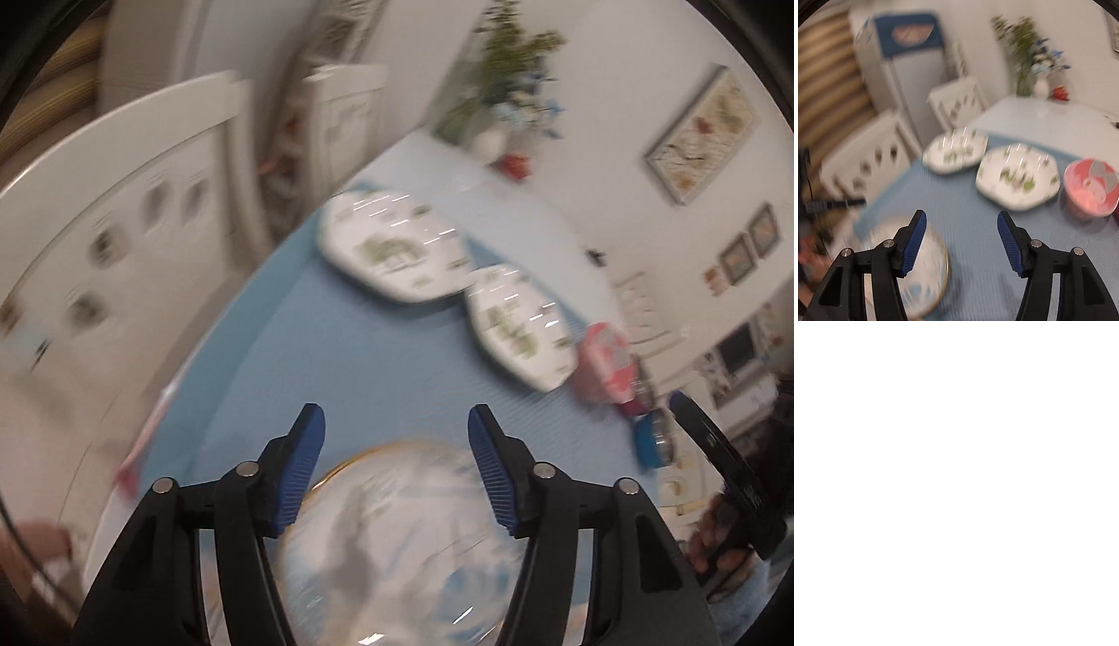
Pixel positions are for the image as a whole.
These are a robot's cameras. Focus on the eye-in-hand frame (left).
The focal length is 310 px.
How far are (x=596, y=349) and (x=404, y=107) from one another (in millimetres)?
770

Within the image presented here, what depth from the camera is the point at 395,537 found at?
18.7 cm

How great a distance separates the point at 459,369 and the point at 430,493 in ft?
0.456

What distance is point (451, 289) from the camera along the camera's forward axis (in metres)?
0.346

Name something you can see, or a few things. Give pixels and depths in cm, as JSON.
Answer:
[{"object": "gold-rimmed plate", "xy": [397, 537], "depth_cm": 18.8}, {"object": "blue tabletop", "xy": [347, 358], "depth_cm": 26.8}]

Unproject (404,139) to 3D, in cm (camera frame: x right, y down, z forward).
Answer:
(2.4, -49.1, 67.6)

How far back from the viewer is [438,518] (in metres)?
0.208

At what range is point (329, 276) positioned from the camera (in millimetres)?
305

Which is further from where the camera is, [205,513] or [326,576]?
[326,576]

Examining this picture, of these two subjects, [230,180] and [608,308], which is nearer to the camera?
[230,180]

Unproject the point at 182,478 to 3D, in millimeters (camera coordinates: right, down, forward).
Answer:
(-146, 102, 154)

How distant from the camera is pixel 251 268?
1.319 feet

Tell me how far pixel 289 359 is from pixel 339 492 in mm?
114

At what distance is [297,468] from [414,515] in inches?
6.38

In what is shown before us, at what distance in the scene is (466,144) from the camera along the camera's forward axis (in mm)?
806

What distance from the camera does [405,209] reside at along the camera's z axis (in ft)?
1.285

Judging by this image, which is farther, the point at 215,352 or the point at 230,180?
the point at 230,180

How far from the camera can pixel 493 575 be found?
0.199 m
